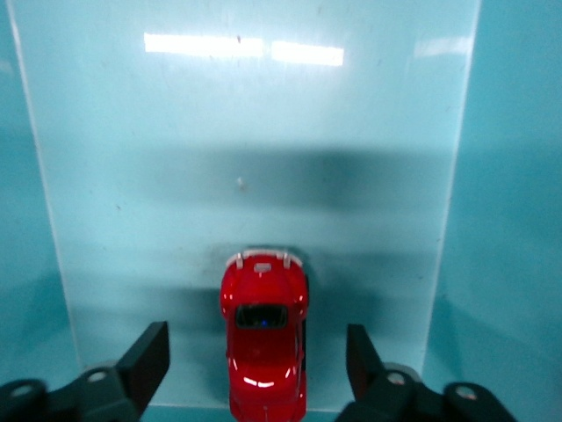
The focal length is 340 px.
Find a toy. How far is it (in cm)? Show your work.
Position in the image: (264, 290)
Edge pixels: (226, 335), (305, 335)
Size in pixels = 305 - 226 = 79 px
Real size ≈ 3.9 cm
Distance = focal length · real size / size in pixels = 340 · 3.9 / 79 = 16.8 cm
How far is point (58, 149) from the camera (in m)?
0.179
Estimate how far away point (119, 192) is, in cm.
18.5
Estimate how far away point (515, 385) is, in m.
0.132
